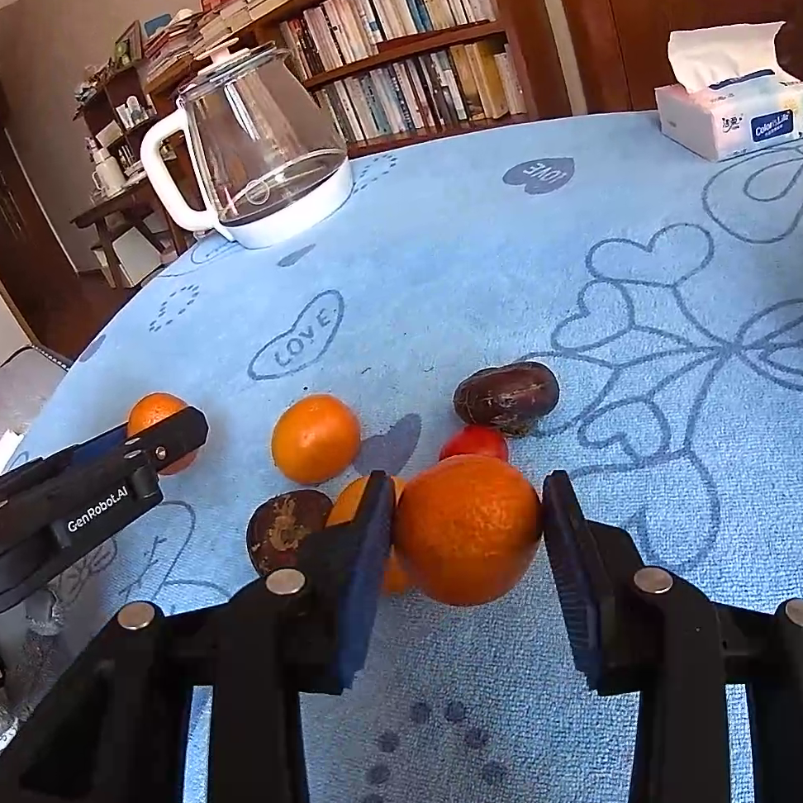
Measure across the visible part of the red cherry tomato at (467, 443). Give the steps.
Physical size ≈ 2.3 cm
Edges: (446, 443), (506, 443)
Size in the image = 506 - 446 = 60 px
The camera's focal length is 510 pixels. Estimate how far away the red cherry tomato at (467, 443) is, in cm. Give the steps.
Distance from the camera = focal length × physical size / size in the image = 510 × 2.3 / 60 = 19.6 cm
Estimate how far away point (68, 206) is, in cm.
327.3
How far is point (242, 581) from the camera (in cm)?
18.8
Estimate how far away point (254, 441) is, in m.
0.254
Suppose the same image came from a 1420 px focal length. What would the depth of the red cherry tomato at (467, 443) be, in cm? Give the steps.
Distance from the camera = focal length × physical size / size in the image = 1420 × 2.3 / 60 = 54.4 cm
